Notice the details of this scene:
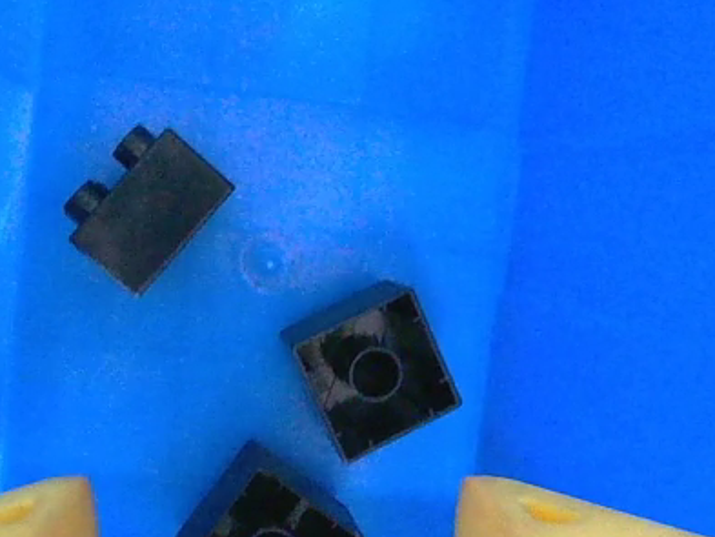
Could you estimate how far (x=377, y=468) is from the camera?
0.194 meters

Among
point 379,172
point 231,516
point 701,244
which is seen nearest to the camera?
point 701,244

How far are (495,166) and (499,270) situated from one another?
28 millimetres

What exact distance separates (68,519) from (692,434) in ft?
0.340

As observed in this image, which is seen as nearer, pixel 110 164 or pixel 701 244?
pixel 701 244

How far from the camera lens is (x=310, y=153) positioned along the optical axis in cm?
18.1

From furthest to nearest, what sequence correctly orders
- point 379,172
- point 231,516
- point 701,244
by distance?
point 379,172 > point 231,516 > point 701,244

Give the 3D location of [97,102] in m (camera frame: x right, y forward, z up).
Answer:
(-0.063, 0.167, 0.040)

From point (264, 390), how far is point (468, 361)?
5.5cm

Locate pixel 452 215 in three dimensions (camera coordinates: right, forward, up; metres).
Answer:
(0.024, 0.193, 0.014)

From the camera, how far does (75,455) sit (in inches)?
6.84

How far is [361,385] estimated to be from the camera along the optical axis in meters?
0.168

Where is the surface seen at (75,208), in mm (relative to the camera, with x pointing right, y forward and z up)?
(-64, 156, 14)

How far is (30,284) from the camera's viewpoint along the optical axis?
0.546 ft

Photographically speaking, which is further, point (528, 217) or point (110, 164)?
point (528, 217)

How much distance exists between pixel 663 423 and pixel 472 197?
7.7cm

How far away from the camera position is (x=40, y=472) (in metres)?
0.172

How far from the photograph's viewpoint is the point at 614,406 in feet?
0.495

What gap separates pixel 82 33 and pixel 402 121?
0.083m

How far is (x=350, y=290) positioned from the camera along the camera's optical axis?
0.188 m

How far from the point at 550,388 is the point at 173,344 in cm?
9.1

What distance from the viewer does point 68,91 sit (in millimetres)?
165
